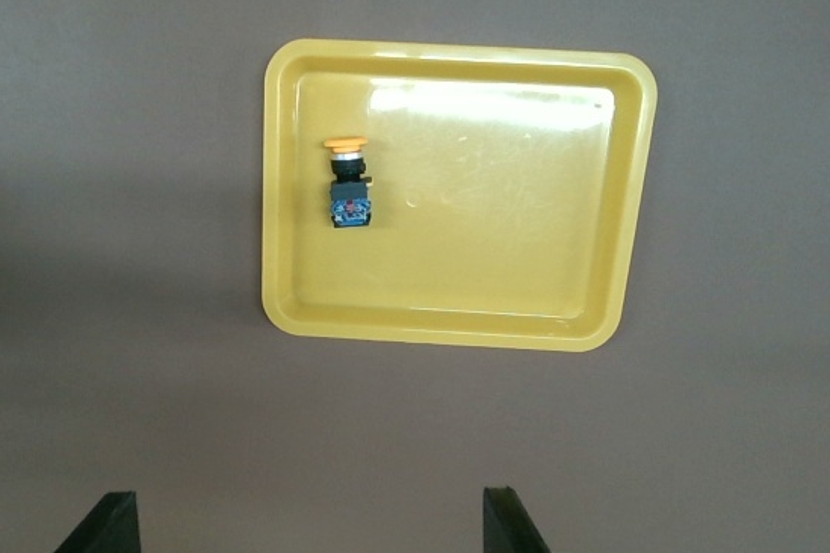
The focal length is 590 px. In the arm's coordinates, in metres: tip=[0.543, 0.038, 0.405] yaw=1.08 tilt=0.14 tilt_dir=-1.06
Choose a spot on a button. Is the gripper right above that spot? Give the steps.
Button: pixel (346, 185)
Where the gripper would land: (366, 248)
Gap right in the image ≈ -0.016 m
Gap up in the image ≈ 0.062 m
Image right, in the arm's axes = (cos(yaw), sin(yaw)) = (cos(1.08), sin(1.08)) = (0.471, 0.882)
Image up, in the arm's axes = (-sin(yaw), cos(yaw)) = (-0.882, 0.471)
Move = gap right × image right + gap up × image up = -0.016 × (0.471, 0.882) + 0.062 × (-0.882, 0.471) = (-0.062, 0.015) m
Goal = tip + move = (0.543, 0.038) + (-0.062, 0.015) = (0.481, 0.053) m
Length of the move = √((-0.062)² + 0.015²) = 0.064 m
Lined up (within 0.02 m)? 0.064 ≥ 0.02, so no
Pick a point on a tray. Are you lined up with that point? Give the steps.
Tray: pixel (498, 222)
Where the gripper would land: (366, 248)
Gap right in the image ≈ 0.123 m
Gap up in the image ≈ 0.025 m
Image right, in the arm's axes = (cos(yaw), sin(yaw)) = (cos(1.08), sin(1.08)) = (0.471, 0.882)
Image up, in the arm's axes = (-sin(yaw), cos(yaw)) = (-0.882, 0.471)
Move = gap right × image right + gap up × image up = 0.123 × (0.471, 0.882) + 0.025 × (-0.882, 0.471) = (0.036, 0.120) m
Goal = tip + move = (0.543, 0.038) + (0.036, 0.120) = (0.579, 0.158) m
Length of the move = √(0.036² + 0.120²) = 0.125 m
Lined up (within 0.02 m)? 0.125 ≥ 0.02, so no
